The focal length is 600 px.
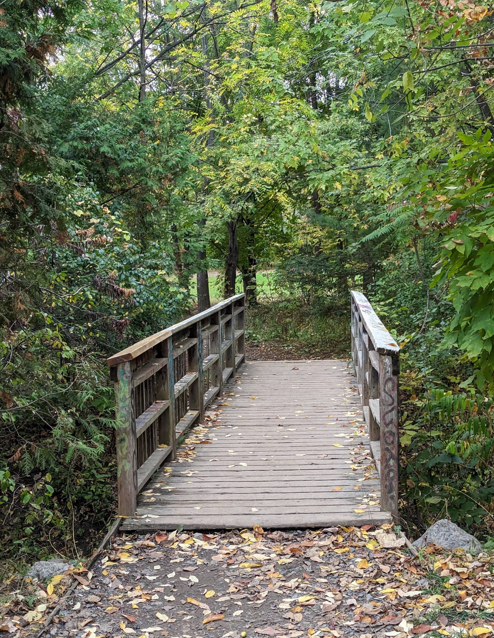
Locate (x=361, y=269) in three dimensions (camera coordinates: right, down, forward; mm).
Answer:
(2806, -1220, 14711)

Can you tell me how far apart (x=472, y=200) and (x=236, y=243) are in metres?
14.5

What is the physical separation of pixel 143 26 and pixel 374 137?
5.49 meters

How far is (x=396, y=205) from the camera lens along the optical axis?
29.6 ft

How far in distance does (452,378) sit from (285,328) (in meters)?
10.3

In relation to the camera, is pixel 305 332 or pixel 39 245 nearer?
pixel 39 245

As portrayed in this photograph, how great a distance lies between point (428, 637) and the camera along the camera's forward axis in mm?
2928

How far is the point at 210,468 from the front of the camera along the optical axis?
5.64m

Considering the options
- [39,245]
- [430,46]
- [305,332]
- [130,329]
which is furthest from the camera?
[305,332]

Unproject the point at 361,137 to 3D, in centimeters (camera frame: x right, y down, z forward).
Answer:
(269, -428, 1416)

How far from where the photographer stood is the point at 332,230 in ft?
49.5

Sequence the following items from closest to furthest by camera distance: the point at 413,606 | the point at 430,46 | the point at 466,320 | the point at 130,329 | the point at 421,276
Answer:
the point at 413,606
the point at 466,320
the point at 430,46
the point at 130,329
the point at 421,276

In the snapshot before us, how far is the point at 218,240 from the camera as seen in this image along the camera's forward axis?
61.1 feet

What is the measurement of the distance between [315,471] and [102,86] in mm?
10050

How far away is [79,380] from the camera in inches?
215

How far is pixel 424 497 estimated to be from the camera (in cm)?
570

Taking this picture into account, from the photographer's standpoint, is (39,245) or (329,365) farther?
(329,365)

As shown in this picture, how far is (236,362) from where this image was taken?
425 inches

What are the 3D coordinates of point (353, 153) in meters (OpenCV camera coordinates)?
(1.91, -2.95, 10.74)

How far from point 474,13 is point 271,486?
12.8 feet

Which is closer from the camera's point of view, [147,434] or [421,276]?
[147,434]

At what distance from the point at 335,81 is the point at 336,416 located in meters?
13.8

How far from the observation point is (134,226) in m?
9.84
